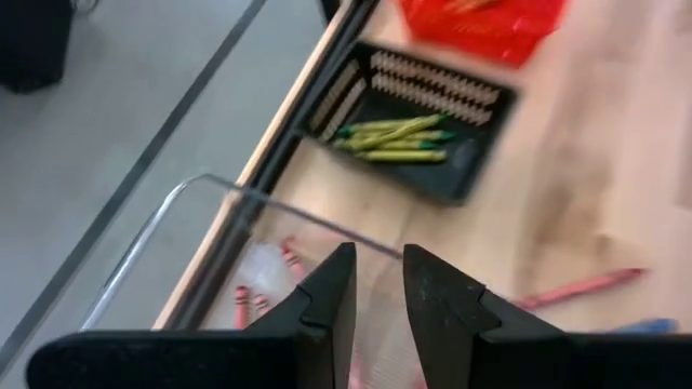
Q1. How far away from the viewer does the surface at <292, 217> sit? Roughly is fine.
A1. ~33 cm

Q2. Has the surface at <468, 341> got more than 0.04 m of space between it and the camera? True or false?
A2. true

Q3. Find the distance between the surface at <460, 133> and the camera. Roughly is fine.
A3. ~32 cm

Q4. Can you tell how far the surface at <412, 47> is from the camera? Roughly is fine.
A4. ~37 cm

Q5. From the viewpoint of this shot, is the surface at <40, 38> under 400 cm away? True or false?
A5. true

